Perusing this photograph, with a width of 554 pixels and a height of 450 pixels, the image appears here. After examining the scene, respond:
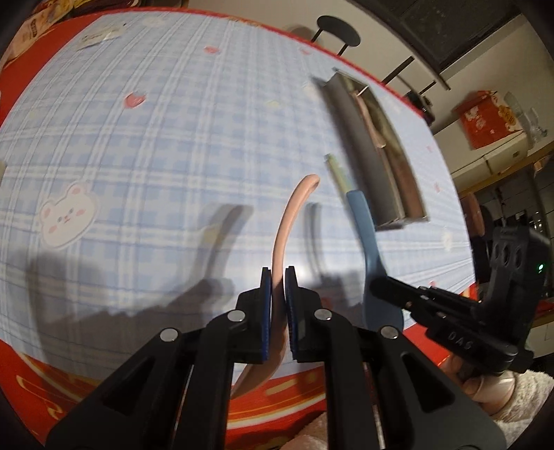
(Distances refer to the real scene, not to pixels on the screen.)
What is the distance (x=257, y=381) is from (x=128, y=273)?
4.62 inches

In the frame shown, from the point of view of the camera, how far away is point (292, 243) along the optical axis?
0.197 metres

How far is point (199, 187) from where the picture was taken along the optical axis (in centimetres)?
17.4

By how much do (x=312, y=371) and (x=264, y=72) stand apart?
1.256 ft

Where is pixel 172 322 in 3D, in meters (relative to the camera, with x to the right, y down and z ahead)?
(-0.077, 0.072, 0.133)

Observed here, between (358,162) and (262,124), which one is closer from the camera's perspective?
(262,124)

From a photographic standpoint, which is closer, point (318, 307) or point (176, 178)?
point (318, 307)

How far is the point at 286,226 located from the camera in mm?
123

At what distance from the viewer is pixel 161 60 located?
7.60 inches

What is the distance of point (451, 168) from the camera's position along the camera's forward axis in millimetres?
1350

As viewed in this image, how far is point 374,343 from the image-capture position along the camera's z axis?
6.5 centimetres

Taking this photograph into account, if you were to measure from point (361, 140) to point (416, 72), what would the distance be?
1537 mm

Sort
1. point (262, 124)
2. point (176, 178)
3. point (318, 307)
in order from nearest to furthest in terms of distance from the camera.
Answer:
point (318, 307), point (176, 178), point (262, 124)

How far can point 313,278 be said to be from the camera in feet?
0.642

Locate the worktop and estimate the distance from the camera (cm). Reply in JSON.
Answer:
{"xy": [154, 144], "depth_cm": 16.4}

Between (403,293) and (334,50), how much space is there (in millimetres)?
1397

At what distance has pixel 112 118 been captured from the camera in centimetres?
14.9

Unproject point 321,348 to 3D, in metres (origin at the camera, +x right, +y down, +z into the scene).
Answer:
(0.016, 0.044, 0.066)
